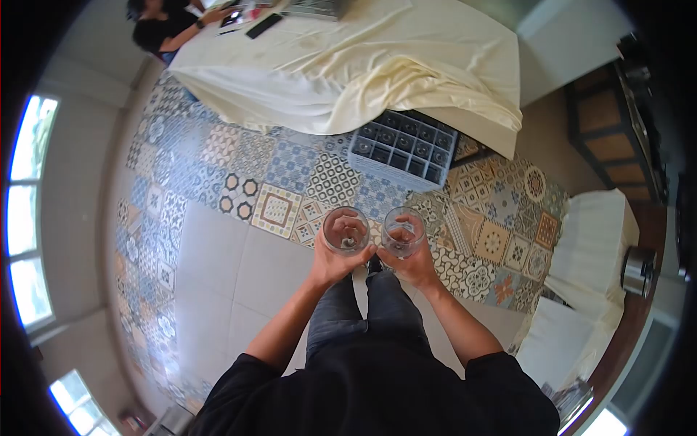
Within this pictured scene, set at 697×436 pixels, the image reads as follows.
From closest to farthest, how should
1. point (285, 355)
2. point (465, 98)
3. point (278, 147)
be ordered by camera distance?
1. point (285, 355)
2. point (465, 98)
3. point (278, 147)

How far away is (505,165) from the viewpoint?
138.3cm

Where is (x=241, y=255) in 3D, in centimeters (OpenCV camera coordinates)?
(-78.1, 22.3, 143.0)

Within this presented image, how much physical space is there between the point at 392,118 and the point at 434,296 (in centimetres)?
91.9

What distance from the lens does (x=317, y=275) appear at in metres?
0.407

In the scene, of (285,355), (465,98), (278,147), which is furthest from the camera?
(278,147)

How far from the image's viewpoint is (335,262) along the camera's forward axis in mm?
393

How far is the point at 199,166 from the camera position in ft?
4.563

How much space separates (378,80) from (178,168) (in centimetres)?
169.4

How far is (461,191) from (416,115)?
645 mm

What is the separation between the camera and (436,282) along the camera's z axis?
1.353 ft

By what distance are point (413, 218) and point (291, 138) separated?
3.911 ft

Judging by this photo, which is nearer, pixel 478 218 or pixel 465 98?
pixel 465 98

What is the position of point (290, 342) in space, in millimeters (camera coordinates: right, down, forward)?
(-126, 243, 400)

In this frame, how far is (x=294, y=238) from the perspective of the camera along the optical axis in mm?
1412

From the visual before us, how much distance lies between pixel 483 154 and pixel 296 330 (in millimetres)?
951

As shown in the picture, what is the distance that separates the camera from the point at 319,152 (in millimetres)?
1357

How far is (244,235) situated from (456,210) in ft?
4.771

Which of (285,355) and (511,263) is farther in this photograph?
(511,263)

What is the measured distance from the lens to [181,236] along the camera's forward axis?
140.4 centimetres

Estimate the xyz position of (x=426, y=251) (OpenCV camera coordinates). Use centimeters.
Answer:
(14.7, 5.5, 42.1)

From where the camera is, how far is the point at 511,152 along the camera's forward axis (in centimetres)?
64.4

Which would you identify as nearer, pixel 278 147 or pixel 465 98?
pixel 465 98
